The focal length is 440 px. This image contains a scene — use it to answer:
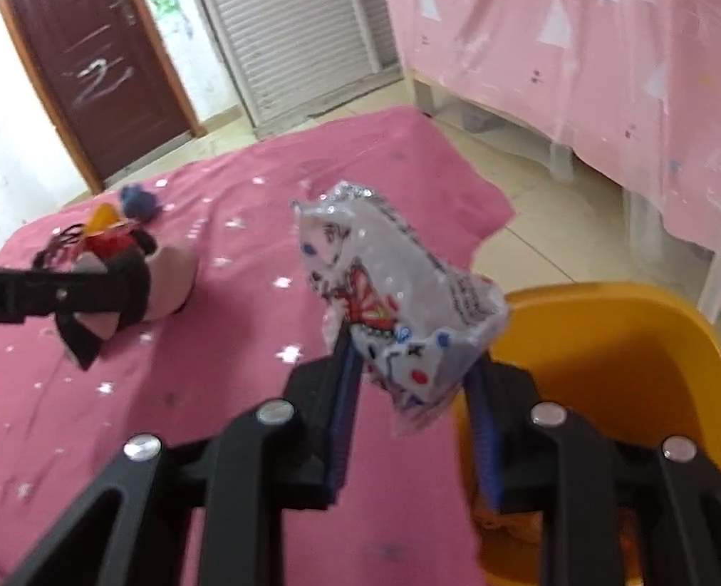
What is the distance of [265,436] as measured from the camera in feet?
0.253

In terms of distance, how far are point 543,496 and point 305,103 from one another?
237.8 centimetres

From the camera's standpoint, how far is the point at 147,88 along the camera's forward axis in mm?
2322

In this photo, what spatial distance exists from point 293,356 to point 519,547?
13.31 inches

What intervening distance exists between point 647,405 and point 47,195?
319.0cm

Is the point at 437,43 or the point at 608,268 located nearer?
the point at 608,268

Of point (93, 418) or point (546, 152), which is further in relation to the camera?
point (546, 152)

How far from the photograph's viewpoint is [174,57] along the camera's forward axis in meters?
2.229

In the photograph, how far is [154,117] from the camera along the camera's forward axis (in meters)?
2.451

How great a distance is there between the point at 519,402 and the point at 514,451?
12 mm

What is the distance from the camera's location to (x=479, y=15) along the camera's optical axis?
112.6 cm

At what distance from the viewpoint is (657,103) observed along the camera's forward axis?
720mm

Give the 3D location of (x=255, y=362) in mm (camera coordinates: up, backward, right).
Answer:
(-35, -209, -51)

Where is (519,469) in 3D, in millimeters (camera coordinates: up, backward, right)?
(-33, -72, 28)

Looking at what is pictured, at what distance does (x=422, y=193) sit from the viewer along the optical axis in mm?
266

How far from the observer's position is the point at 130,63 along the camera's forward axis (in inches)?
85.48

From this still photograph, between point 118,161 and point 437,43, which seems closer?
point 437,43
